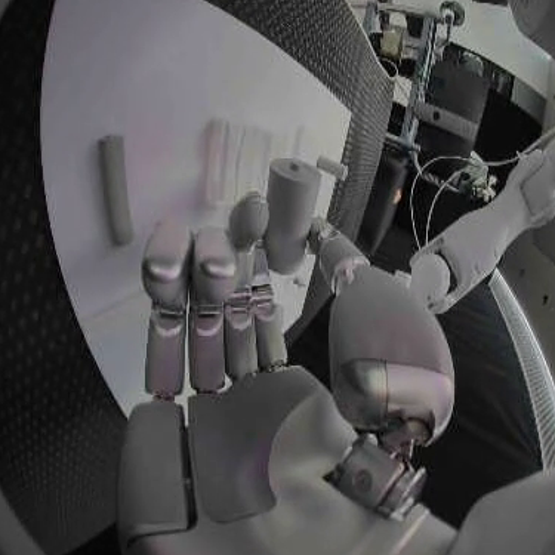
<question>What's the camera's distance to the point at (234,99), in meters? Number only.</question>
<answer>0.128</answer>
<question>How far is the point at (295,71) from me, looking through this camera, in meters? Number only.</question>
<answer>0.157</answer>
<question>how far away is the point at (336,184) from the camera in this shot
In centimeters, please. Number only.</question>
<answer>35.8</answer>
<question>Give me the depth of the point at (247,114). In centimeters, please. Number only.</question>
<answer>14.4</answer>
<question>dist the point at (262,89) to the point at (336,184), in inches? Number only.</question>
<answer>10.0</answer>
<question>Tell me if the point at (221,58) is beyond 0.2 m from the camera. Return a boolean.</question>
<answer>false</answer>
